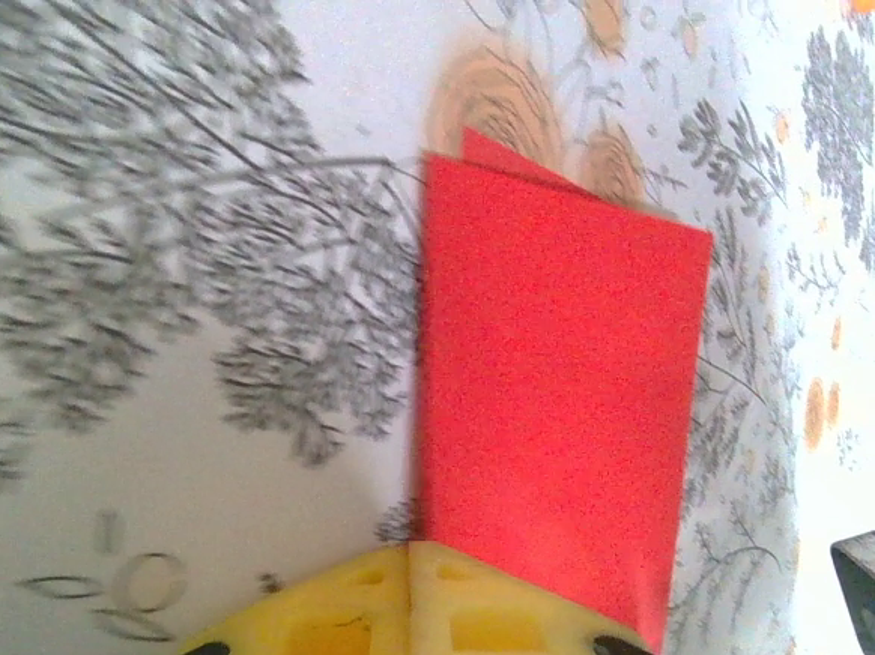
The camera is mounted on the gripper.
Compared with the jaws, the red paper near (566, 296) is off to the right.
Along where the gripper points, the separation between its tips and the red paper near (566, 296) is 1.9 in.
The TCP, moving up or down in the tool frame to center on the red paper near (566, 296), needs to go 1.2 in up.
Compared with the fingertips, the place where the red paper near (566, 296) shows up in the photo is higher.
